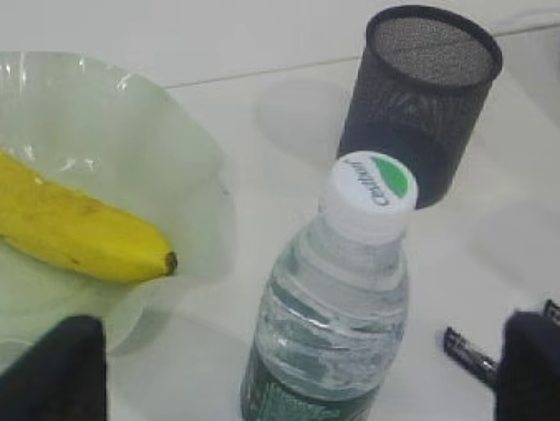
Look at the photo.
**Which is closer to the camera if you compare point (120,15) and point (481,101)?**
point (481,101)

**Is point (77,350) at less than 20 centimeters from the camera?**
yes

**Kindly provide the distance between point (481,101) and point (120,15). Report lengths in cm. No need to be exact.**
29

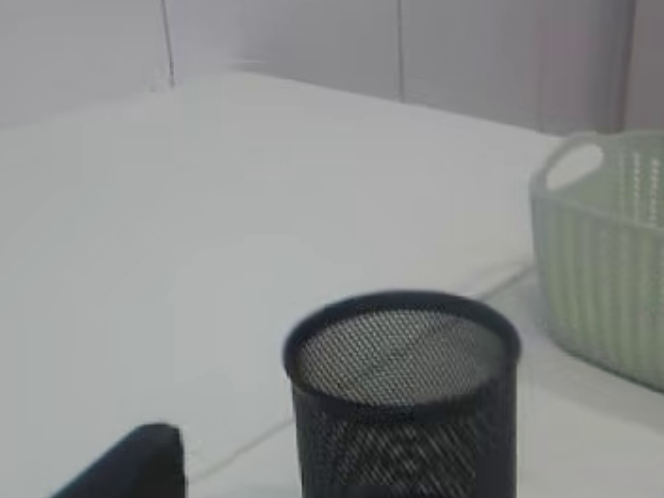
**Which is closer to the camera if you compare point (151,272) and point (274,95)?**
point (151,272)

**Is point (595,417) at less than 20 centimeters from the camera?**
no

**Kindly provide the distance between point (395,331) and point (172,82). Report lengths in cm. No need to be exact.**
79

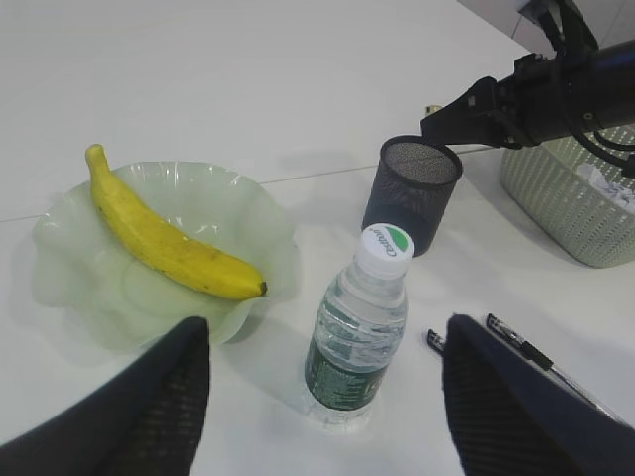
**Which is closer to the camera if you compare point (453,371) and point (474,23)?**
point (453,371)

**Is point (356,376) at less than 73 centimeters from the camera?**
yes

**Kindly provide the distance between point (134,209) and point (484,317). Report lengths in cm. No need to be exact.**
35

